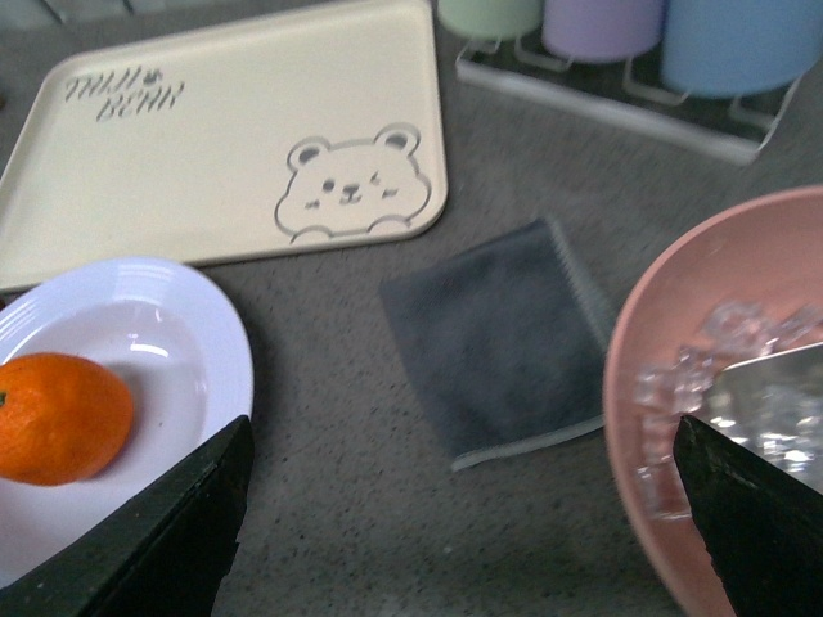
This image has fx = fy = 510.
Please say whether the pink bowl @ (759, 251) lies to the right of the robot's hand.
[a] No [b] Yes
-> b
Please say whether the orange lies to the right of the robot's hand.
[a] No [b] Yes
-> a
